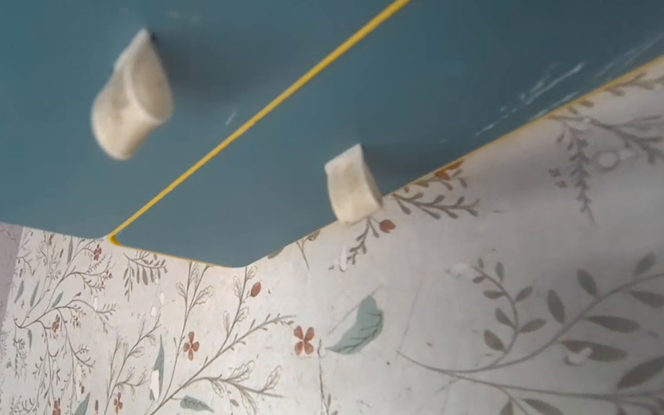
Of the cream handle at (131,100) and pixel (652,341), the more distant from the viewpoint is pixel (652,341).
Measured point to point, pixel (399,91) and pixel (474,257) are 62 millimetres apart.
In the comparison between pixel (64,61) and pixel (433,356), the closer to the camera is pixel (64,61).
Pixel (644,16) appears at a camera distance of 118 millimetres.
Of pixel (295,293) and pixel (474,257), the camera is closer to pixel (474,257).
